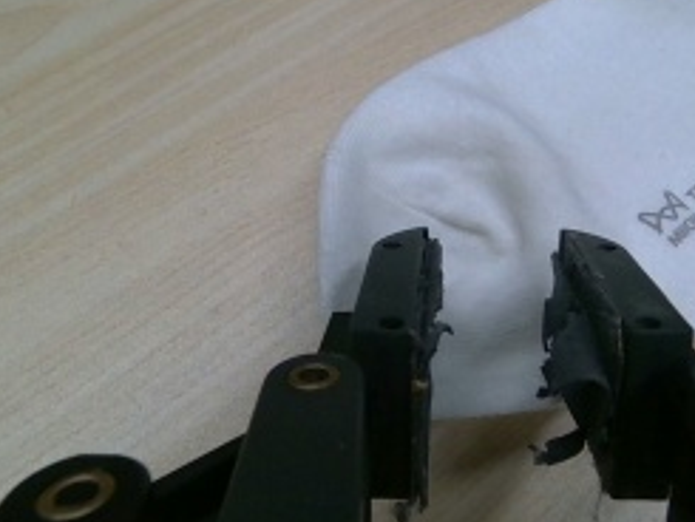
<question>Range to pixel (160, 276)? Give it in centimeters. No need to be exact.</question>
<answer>12 cm</answer>
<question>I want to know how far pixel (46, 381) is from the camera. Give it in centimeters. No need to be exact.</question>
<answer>11 cm</answer>
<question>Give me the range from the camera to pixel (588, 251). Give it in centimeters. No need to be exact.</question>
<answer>9 cm</answer>
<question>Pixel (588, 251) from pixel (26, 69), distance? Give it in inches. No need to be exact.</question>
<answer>5 in</answer>
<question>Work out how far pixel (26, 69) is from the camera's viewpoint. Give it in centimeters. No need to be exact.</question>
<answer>15 cm</answer>
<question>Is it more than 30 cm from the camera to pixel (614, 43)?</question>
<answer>Nope</answer>
